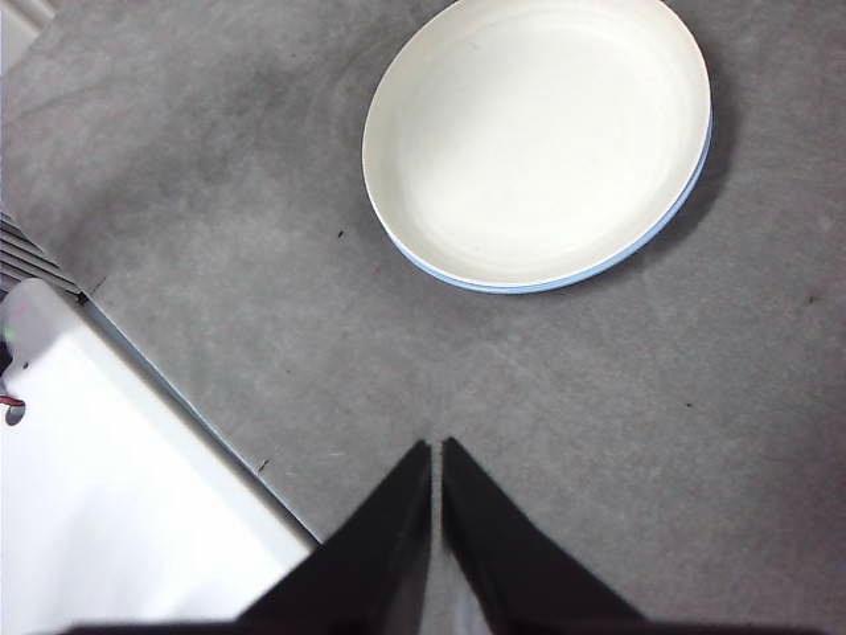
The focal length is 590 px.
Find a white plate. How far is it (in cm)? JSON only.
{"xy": [538, 128], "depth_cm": 37.4}
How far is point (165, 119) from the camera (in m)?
0.51
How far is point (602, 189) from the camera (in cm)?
34.3
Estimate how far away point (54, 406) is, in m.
0.44
